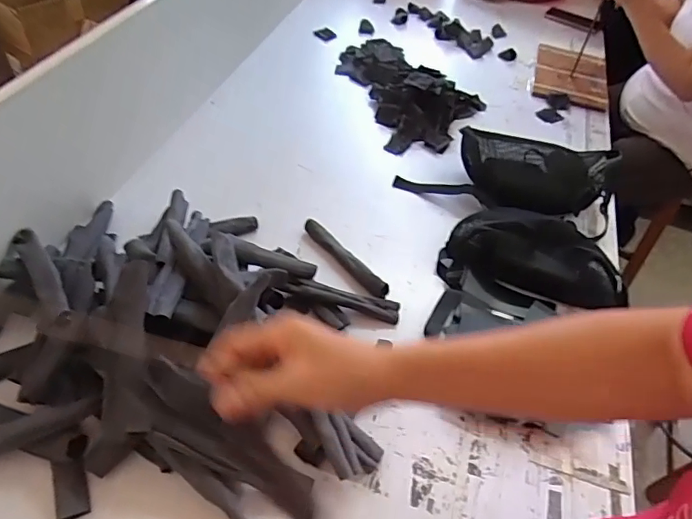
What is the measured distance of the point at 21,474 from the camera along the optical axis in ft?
1.88

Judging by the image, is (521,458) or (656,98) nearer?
(521,458)

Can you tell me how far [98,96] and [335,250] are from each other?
2.185 feet

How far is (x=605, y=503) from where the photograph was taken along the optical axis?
0.61 metres

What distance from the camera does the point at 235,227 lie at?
84.9 centimetres

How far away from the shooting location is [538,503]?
0.61 meters

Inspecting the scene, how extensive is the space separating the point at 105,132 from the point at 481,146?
821 mm

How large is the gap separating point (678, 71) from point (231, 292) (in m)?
1.07

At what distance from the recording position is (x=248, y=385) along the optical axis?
0.36 m

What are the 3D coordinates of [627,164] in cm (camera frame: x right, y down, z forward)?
(60.4, -20.4, 108.6)

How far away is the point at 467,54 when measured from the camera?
4.384 ft

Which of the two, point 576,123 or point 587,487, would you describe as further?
point 576,123

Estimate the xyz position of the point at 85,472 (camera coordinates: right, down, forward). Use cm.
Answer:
(-29.2, 23.9, 56.6)

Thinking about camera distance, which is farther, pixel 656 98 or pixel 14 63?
pixel 14 63

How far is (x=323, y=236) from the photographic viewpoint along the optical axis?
837 millimetres

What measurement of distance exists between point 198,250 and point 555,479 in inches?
21.11

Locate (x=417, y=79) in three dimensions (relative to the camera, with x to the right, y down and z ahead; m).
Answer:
(0.155, -0.391, 1.096)

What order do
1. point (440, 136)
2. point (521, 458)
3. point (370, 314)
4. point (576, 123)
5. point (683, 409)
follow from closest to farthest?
1. point (683, 409)
2. point (521, 458)
3. point (370, 314)
4. point (440, 136)
5. point (576, 123)

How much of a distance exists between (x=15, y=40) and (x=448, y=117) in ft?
6.06

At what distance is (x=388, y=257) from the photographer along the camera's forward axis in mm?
850

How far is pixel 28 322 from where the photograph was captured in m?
0.69

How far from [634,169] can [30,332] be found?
1.14 metres

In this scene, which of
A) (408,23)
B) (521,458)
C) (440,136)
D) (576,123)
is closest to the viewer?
(521,458)
